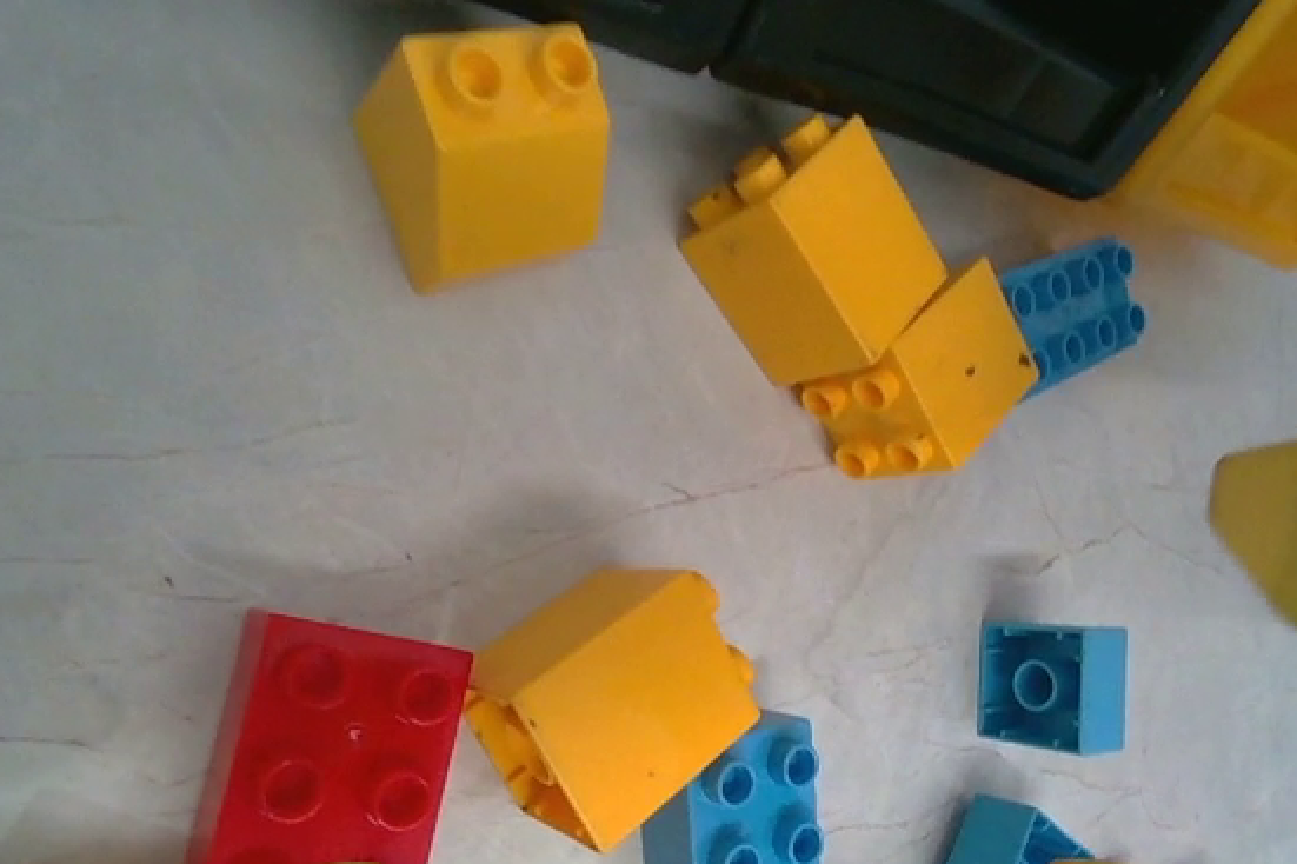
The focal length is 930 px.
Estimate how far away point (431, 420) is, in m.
0.165
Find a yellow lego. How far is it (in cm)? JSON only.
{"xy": [481, 125], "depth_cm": 14.0}
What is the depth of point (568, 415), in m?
0.181
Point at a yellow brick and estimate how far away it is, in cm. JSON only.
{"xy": [810, 253], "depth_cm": 17.5}
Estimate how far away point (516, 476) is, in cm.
17.4
